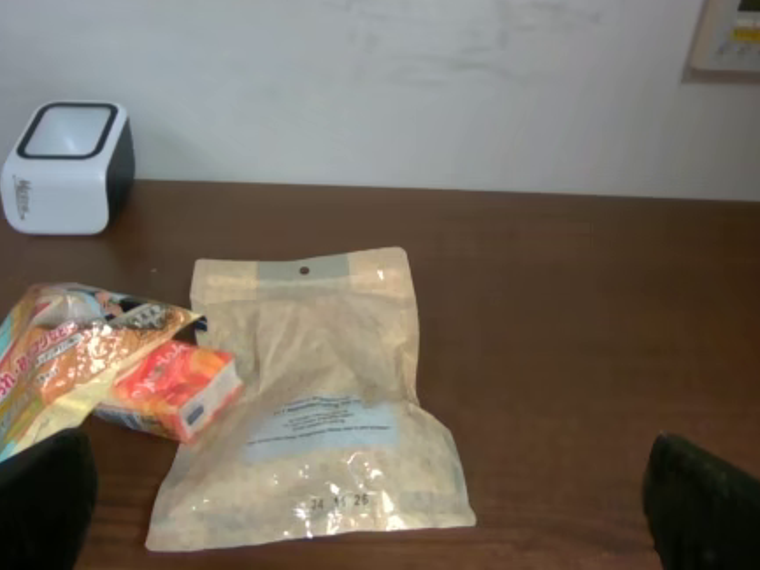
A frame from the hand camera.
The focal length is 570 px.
in this photo, which way does the packet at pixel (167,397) have to slide to end up at the beige pouch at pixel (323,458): right or left?
(a) left (b) right
Answer:
b
Hey, if I nudge the gripper 30 centimetres forward, are the fingertips going to end up short of the beige pouch?
(a) Yes (b) No
Answer:
b
